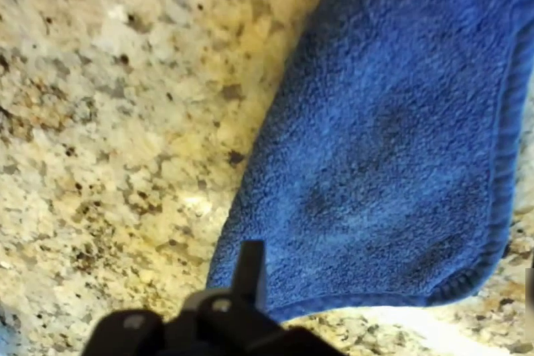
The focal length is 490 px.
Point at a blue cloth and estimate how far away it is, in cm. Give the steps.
Position in the image: (375, 196)
Edges: (262, 124), (514, 165)
Size in the image = sqrt((514 - 262)^2 + (165 - 124)^2) = 255 px
Real size: about 12.3 cm
Depth = focal length * real size / size in the image = 490 * 12.3 / 255 = 23.6 cm
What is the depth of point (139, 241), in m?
0.317
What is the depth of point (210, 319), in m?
0.111
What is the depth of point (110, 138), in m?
0.276
